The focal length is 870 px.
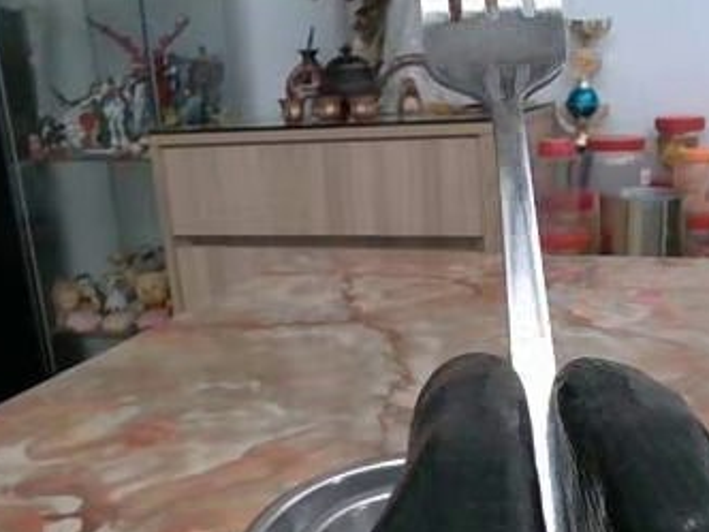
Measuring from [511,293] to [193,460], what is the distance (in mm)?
499

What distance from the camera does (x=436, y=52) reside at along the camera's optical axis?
0.136 m

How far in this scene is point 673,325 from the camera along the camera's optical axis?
2.616 feet

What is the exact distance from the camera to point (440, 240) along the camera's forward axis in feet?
4.358

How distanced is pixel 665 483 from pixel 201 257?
146.4cm

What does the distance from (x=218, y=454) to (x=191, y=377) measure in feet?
0.584

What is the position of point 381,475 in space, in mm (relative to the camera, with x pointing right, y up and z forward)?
(14, -106, 436)

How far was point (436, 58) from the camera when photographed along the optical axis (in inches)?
5.37

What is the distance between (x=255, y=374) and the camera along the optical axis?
747mm

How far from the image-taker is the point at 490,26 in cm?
13.4

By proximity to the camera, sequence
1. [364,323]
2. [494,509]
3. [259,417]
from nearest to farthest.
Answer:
[494,509], [259,417], [364,323]

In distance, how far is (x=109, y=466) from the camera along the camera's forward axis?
0.582 meters

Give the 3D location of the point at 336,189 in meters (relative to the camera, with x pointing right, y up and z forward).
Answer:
(-0.025, 0.116, 1.372)

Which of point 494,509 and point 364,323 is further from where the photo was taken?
point 364,323

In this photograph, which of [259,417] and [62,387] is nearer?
[259,417]

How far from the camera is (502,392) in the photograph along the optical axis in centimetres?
8.5

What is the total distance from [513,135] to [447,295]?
0.833 m

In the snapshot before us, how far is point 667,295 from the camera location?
89.8 cm

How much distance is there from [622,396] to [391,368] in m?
0.654

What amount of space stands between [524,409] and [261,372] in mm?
679

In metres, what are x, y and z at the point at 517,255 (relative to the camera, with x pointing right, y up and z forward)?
(0.022, 0.001, 0.115)

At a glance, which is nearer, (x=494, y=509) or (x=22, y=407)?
(x=494, y=509)

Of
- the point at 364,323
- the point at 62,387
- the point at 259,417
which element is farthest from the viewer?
the point at 364,323
